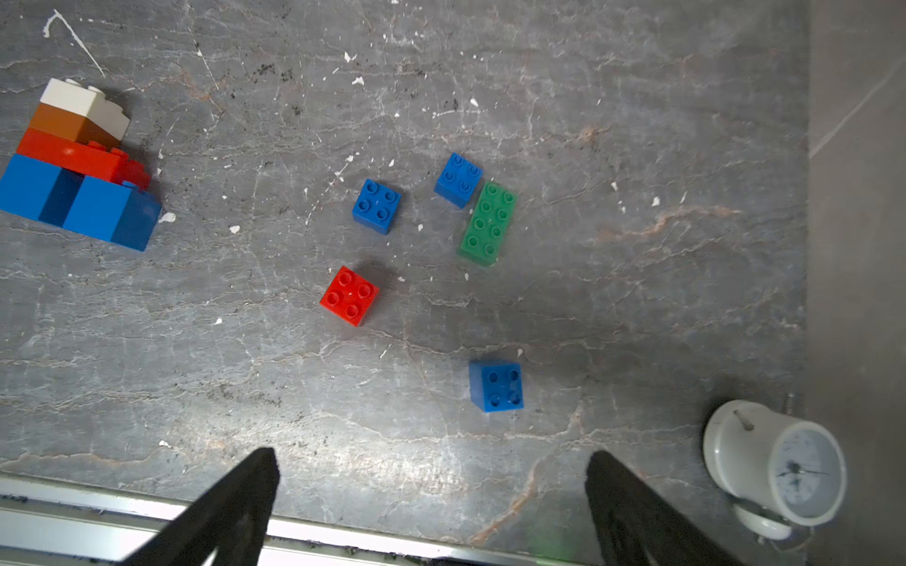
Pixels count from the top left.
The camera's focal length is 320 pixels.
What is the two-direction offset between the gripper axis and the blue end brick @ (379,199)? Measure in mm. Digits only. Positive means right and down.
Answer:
[-50, -28]
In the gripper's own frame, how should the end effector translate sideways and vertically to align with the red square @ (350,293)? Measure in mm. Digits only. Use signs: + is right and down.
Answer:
[-65, +24]
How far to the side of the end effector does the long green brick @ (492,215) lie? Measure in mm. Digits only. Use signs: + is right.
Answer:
+47
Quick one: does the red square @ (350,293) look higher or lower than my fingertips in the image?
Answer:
higher
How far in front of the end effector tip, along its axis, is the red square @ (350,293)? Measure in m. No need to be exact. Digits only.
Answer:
0.15
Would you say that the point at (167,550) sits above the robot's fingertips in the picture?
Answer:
no
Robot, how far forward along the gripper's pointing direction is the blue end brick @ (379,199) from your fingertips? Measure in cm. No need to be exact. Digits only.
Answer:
21
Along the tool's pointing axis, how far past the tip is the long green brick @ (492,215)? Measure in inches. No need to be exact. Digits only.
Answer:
8
